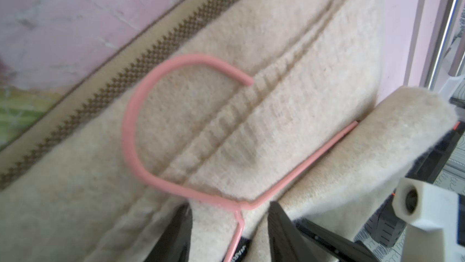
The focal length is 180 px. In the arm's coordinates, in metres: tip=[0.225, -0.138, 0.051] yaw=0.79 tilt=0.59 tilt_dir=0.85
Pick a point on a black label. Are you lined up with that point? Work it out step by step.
Black label: at (240, 253)
Going straight down, the gripper lands at: (224, 202)
Gap right in the picture ≈ 0.012 m
Gap up in the picture ≈ -0.057 m
Picture right, in the arm's axes = (cos(yaw), sin(yaw)) = (cos(0.79), sin(0.79)) = (0.704, 0.710)
Picture up, in the arm's axes = (-sin(yaw), cos(yaw)) = (-0.710, 0.704)
Move = gap right * picture right + gap up * picture up = 0.012 * (0.704, 0.710) + (-0.057) * (-0.710, 0.704) = (0.049, -0.032) m
New position = tip + move = (0.225, -0.138) + (0.049, -0.032) = (0.274, -0.170) m
Distance to move = sqrt(0.049^2 + (-0.032)^2) = 0.059 m
Lined up (within 0.02 m)? 0.059 >= 0.02, so no
